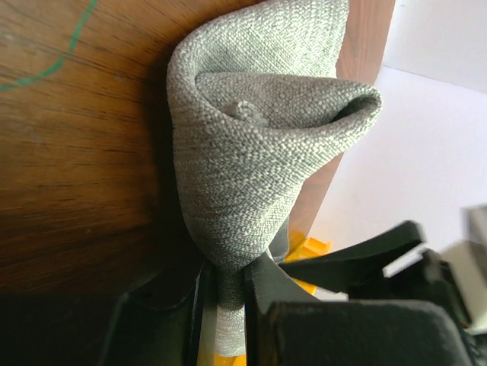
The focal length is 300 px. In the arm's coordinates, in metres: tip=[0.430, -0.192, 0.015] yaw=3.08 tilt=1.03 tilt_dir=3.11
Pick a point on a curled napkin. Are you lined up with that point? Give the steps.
Curled napkin: at (262, 113)
Spot straight below the gripper: (219, 228)
Gap right in the image ≈ -0.002 m
Gap up in the image ≈ 0.075 m
Image right, in the arm's axes = (cos(yaw), sin(yaw)) = (cos(3.08), sin(3.08)) = (-0.998, 0.062)
Image up, in the arm's axes = (-sin(yaw), cos(yaw)) = (-0.062, -0.998)
Move = gap right × image right + gap up × image up = -0.002 × (-0.998, 0.062) + 0.075 × (-0.062, -0.998) = (-0.003, -0.075) m
Goal = tip + move = (0.430, -0.192) + (-0.003, -0.075) = (0.427, -0.267) m
Length of the move = √((-0.003)² + (-0.075)²) = 0.075 m
Lined up (within 0.02 m)? 0.075 ≥ 0.02, so no
